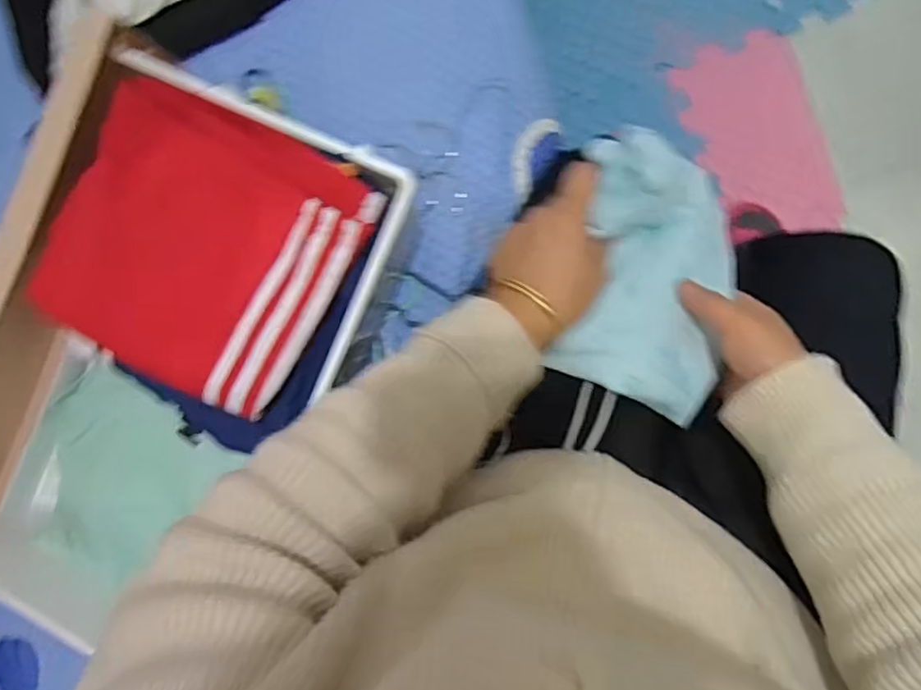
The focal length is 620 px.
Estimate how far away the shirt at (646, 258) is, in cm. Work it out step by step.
Opposite edges: (660, 135), (614, 392)
True size ≈ 18.2 cm
Apparent size = √((660 - 614)² + (392 - 135)²) = 261 px
Depth = focal length · true size / apparent size = 620 · 18.2 / 261 = 43.2 cm
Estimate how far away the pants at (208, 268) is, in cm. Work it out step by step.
Opposite edges: (75, 185), (327, 311)
True size ≈ 21.2 cm
Apparent size = √((327 - 75)² + (311 - 185)²) = 282 px
Depth = focal length · true size / apparent size = 620 · 21.2 / 282 = 46.6 cm
